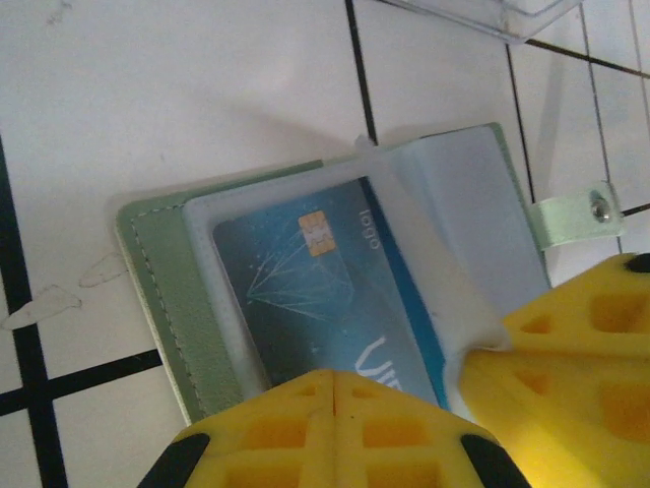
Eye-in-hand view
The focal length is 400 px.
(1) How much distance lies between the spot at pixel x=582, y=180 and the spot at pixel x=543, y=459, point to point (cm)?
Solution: ~21.0 cm
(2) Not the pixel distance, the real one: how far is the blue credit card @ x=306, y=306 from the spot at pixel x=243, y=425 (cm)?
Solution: ~3.9 cm
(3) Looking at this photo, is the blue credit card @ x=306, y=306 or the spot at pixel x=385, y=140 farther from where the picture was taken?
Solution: the spot at pixel x=385, y=140
